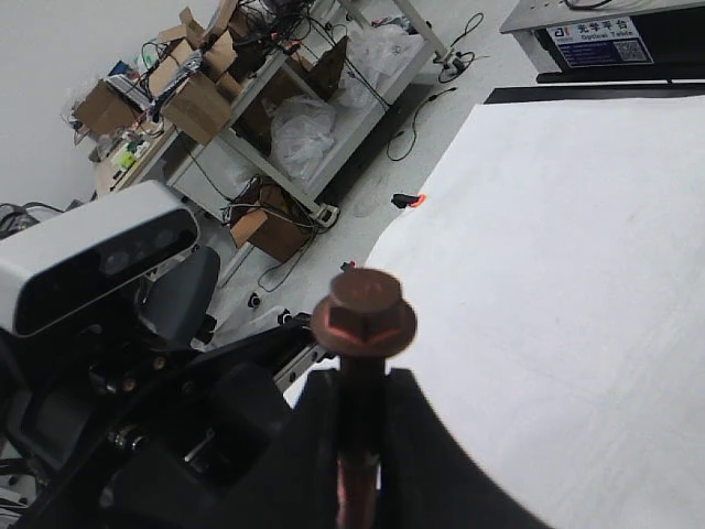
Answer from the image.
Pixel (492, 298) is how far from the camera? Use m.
0.53 m.
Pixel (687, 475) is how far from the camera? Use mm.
333 mm.
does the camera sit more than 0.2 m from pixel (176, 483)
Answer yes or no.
No.
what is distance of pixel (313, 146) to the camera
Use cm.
232 cm.
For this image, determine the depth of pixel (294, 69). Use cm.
233 cm.
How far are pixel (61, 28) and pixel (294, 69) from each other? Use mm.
1516 mm.
